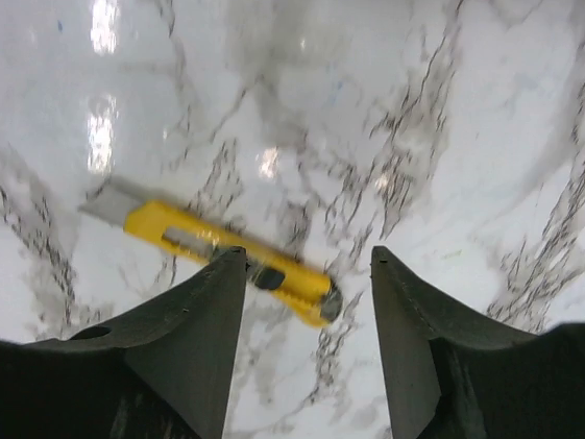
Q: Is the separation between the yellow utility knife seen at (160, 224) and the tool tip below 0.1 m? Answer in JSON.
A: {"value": true}
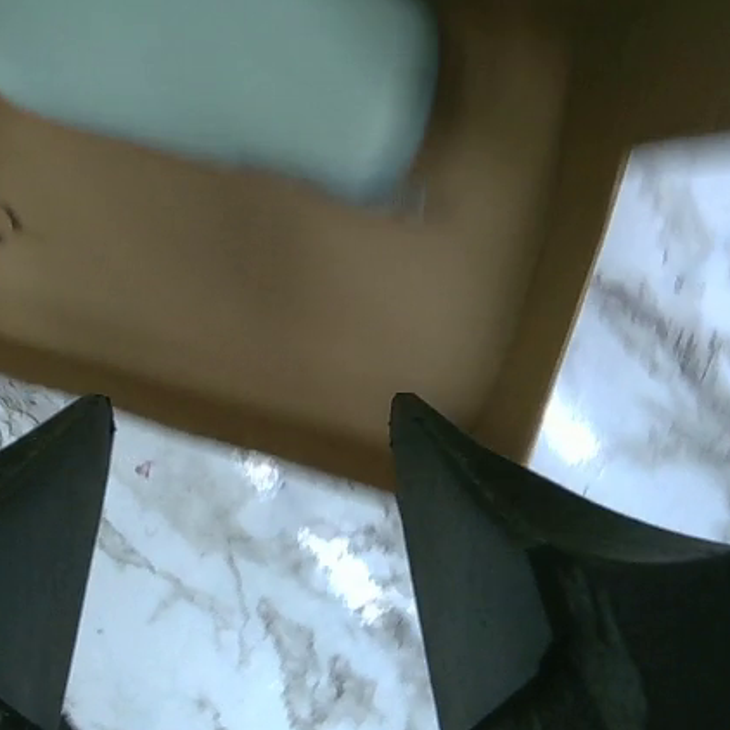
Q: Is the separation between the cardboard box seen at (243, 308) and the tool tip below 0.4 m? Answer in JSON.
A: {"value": true}
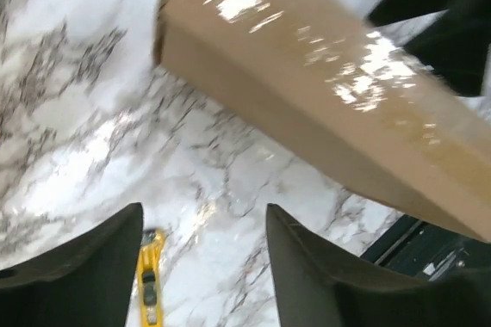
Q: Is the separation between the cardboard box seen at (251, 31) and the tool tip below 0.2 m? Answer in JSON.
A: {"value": true}
